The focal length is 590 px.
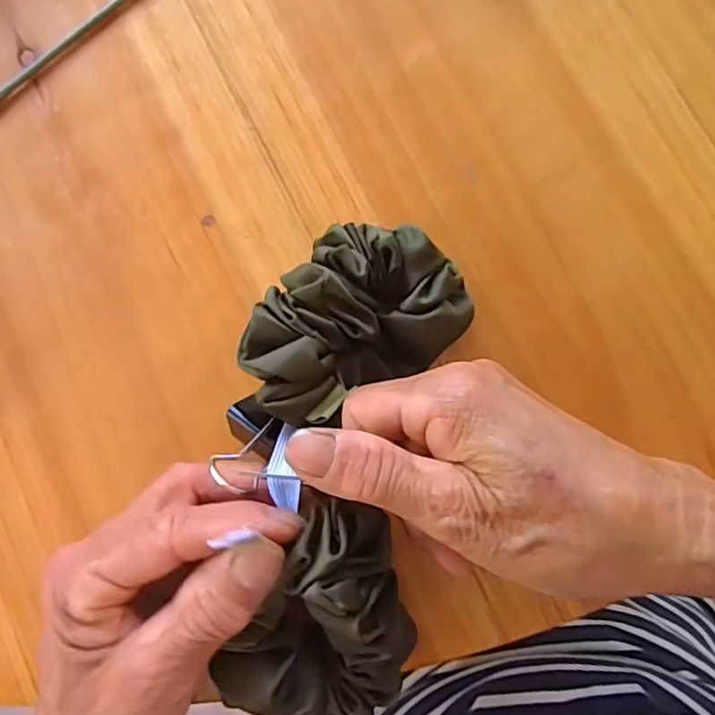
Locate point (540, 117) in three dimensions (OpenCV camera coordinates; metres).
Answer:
(0.083, -0.109, 0.265)

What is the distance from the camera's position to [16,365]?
25.3 cm

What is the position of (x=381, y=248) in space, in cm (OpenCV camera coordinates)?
(0.9, -4.2, 22.6)

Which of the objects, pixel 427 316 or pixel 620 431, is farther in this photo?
pixel 620 431

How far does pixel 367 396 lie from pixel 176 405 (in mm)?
98

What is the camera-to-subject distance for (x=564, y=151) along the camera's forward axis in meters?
0.264

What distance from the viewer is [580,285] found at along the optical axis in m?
0.260

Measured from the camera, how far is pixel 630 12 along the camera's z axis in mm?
272

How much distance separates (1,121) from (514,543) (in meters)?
0.284

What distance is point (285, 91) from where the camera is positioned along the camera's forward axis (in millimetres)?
266

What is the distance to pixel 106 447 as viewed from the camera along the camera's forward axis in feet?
0.826

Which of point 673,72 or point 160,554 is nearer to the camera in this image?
point 160,554

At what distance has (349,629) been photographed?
7.43 inches

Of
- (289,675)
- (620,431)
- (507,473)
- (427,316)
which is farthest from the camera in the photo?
(620,431)

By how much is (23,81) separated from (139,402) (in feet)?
0.540

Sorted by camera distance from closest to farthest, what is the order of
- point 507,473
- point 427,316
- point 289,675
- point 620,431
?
point 507,473 < point 289,675 < point 427,316 < point 620,431

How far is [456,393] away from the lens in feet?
0.598

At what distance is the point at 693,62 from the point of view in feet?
0.885

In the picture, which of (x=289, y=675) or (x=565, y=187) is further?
(x=565, y=187)

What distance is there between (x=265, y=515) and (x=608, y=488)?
0.102 meters

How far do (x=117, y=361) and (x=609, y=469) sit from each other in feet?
0.644

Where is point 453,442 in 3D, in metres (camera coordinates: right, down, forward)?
(0.029, 0.025, 0.183)

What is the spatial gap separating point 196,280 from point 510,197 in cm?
14.5
